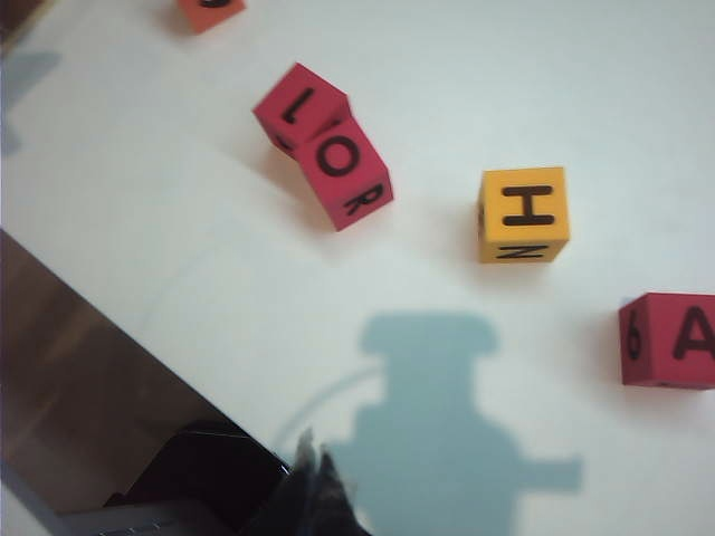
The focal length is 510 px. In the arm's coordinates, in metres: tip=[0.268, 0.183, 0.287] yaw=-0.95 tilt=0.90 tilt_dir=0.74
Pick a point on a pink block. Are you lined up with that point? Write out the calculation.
Pink block: at (304, 105)
Going straight down, the gripper lands at: (405, 452)
Offset right in the image ≈ -0.067 m
Offset up in the image ≈ 0.231 m
Image right, in the arm's axes = (cos(yaw), sin(yaw)) = (cos(-0.95), sin(-0.95)) = (0.582, -0.813)
Image up, in the arm's axes = (-sin(yaw), cos(yaw)) = (0.813, 0.582)
Move = offset right × image right + offset up × image up = -0.067 × (0.582, -0.813) + 0.231 × (0.813, 0.582) = (0.149, 0.189) m
Goal = tip + move = (0.268, 0.183) + (0.149, 0.189) = (0.417, 0.372) m
Length of the move = √(0.149² + 0.189²) = 0.241 m
Lined up (within 0.02 m)? 0.241 ≥ 0.02, so no
